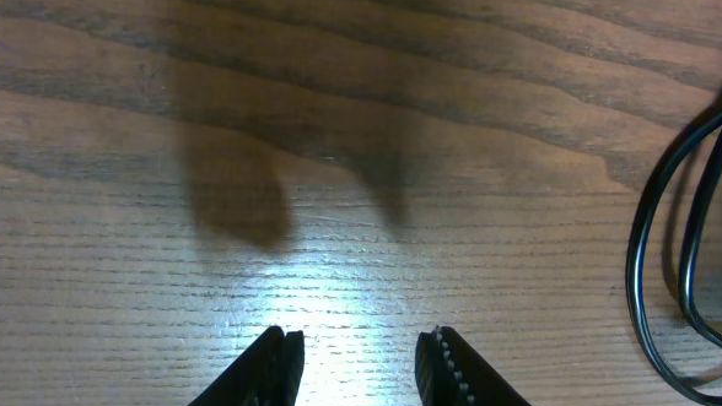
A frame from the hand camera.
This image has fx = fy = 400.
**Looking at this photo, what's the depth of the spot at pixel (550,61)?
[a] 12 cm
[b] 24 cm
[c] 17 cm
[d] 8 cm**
a

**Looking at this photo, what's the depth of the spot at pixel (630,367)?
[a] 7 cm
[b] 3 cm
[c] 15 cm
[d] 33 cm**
c

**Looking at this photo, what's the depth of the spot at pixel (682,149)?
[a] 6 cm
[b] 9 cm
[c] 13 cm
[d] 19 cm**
c

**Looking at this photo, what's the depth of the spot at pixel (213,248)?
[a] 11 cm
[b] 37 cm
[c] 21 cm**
a

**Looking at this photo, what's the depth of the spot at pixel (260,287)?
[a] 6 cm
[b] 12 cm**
b

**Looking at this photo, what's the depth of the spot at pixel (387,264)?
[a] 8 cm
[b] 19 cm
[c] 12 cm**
c

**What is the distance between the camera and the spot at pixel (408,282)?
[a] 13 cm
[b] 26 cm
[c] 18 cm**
a

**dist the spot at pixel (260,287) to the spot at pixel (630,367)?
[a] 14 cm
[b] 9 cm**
a

